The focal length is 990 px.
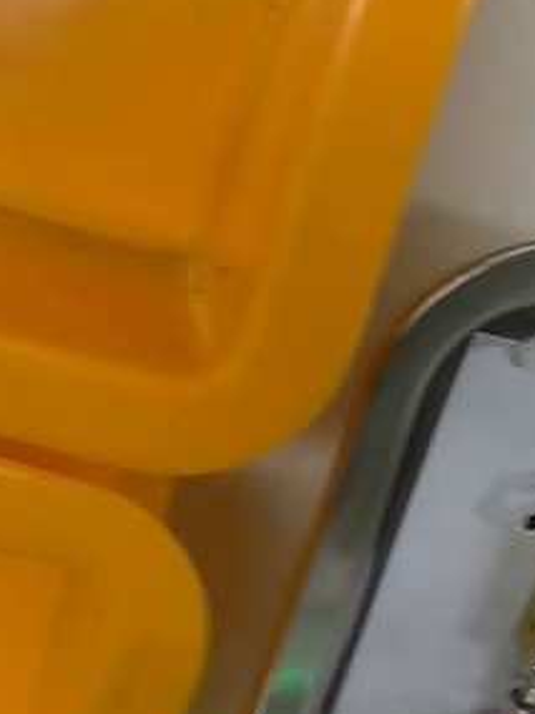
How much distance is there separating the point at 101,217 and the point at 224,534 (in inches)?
3.01

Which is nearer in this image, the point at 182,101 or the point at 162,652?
the point at 162,652

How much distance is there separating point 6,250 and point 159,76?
4.6 centimetres

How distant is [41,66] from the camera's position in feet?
0.63

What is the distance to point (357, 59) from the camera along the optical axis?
0.441 feet

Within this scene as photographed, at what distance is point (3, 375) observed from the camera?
0.14 metres

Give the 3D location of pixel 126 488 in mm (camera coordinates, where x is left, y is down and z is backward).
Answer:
(22, 21, -157)

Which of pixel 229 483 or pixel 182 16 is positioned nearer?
pixel 182 16

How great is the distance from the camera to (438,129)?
0.670 ft

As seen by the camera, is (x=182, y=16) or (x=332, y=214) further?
(x=182, y=16)

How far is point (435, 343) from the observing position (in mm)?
184

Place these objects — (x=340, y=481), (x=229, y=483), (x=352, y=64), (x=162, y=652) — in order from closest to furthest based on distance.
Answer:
1. (x=352, y=64)
2. (x=162, y=652)
3. (x=340, y=481)
4. (x=229, y=483)

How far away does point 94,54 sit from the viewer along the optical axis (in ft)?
0.63

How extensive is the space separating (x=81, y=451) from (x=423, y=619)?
0.396ft

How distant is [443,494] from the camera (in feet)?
0.74

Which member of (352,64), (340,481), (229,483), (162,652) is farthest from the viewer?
(229,483)

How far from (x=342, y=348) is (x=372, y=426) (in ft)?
0.15

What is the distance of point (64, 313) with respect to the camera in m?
0.16

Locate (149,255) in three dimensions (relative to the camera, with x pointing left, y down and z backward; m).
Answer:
(0.024, -0.020, -0.203)

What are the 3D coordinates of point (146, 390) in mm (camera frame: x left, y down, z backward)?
(18, 5, -144)

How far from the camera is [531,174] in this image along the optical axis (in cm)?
20.8

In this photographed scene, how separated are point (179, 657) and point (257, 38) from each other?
0.383 ft
